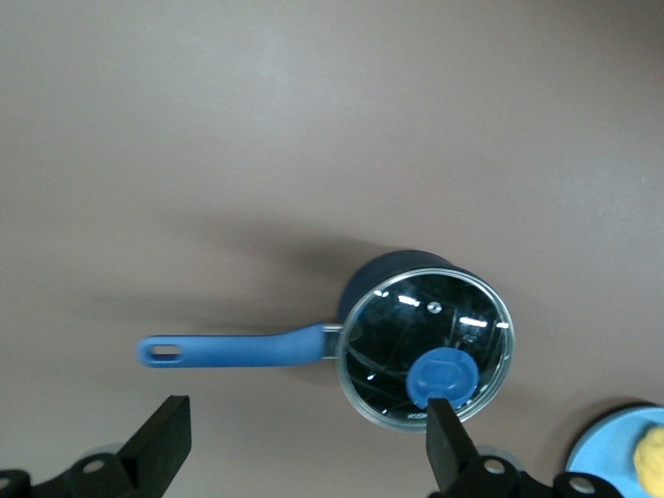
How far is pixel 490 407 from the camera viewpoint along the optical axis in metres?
0.502

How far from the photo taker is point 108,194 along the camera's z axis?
1.326 ft

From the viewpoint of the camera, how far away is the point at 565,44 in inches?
15.95

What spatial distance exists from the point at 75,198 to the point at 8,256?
9.5 cm

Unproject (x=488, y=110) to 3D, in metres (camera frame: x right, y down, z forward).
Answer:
(0.159, -0.148, 0.415)

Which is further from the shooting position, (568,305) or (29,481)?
(568,305)

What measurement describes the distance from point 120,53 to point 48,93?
0.080m

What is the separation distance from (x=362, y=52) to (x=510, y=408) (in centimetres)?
45.3

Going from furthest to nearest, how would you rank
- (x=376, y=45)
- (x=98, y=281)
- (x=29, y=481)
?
(x=98, y=281), (x=376, y=45), (x=29, y=481)

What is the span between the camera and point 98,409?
46.0cm

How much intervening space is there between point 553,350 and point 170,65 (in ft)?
1.738

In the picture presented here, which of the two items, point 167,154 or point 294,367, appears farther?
point 294,367

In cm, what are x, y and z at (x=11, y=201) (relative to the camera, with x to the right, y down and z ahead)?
(-32.3, -5.2, 39.8)

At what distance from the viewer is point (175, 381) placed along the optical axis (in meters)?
0.459

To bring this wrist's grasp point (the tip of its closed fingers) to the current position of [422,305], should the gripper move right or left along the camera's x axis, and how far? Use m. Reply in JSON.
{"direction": "right", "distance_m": 0.089}

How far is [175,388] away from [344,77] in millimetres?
388

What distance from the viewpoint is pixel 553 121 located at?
16.65 inches

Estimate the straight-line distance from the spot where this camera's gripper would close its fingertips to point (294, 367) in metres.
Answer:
0.313

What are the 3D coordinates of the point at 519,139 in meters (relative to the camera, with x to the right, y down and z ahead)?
(0.196, -0.121, 0.425)

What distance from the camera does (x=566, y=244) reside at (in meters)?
0.458

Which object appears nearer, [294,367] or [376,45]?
[376,45]

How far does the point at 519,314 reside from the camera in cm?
47.4

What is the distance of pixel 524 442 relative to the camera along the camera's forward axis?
0.519m

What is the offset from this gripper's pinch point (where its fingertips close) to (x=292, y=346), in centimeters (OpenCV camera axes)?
(-2.9, 2.1, 19.9)

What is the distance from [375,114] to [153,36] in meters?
0.223

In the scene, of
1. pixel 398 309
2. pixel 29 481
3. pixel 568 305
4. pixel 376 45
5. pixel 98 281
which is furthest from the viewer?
pixel 568 305

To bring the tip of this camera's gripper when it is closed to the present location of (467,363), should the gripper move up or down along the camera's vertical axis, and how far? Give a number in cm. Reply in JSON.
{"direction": "down", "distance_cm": 2.9}
